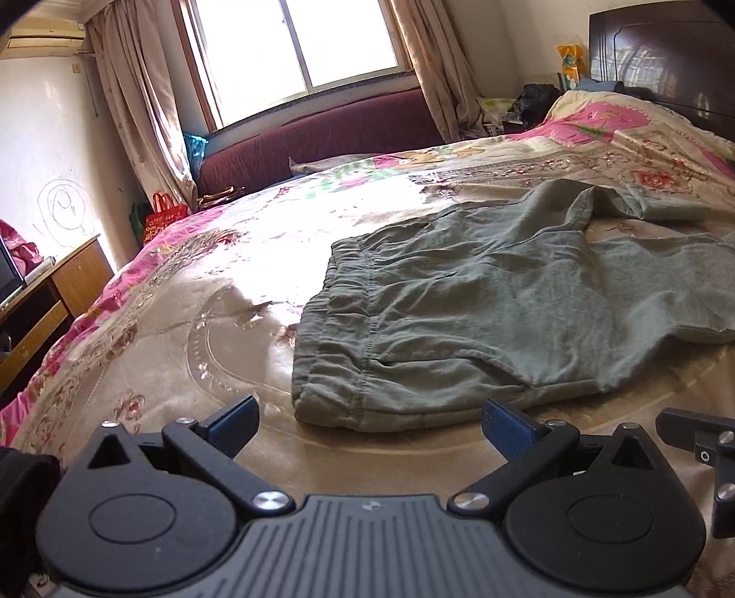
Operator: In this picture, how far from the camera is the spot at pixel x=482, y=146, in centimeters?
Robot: 97.2 cm.
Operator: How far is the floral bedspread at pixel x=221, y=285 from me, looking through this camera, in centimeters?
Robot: 44.4 cm.
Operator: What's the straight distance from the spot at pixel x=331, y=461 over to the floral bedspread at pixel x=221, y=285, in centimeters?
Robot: 33.1 cm.
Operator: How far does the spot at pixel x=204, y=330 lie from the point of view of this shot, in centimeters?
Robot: 36.6 cm.
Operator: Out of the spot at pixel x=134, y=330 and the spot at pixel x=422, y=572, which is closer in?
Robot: The spot at pixel x=422, y=572.
